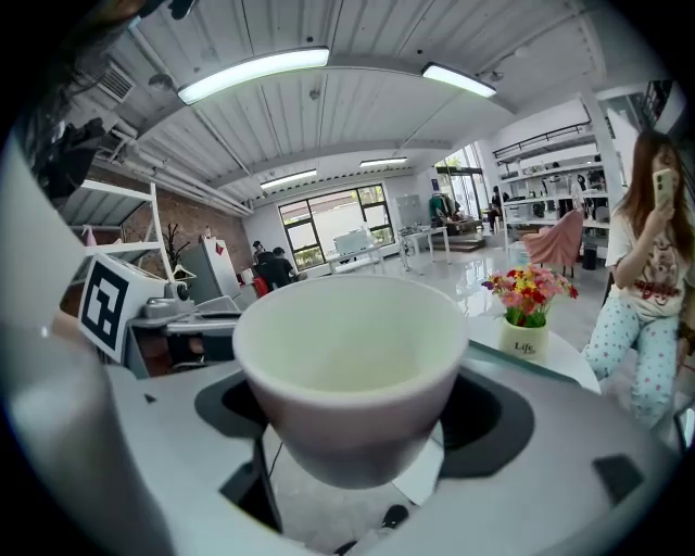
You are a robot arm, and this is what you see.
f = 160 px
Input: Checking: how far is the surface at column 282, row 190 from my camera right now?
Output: 4.132 m
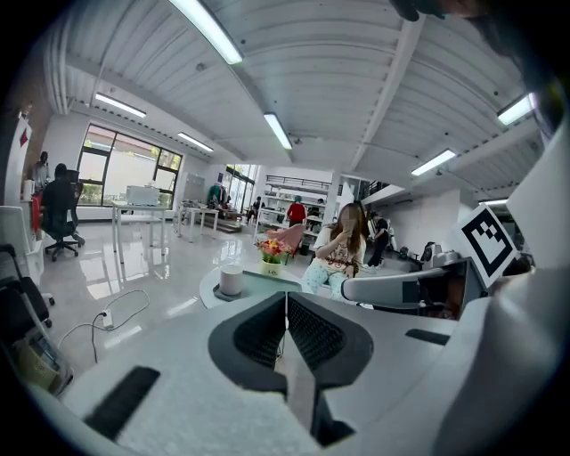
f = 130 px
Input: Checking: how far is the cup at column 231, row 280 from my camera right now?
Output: 0.423 m
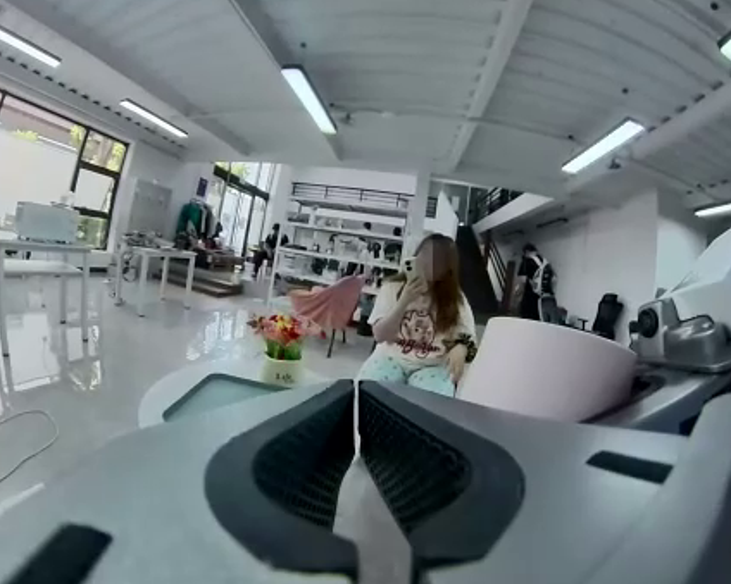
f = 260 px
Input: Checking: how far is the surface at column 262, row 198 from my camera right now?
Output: 5.249 m
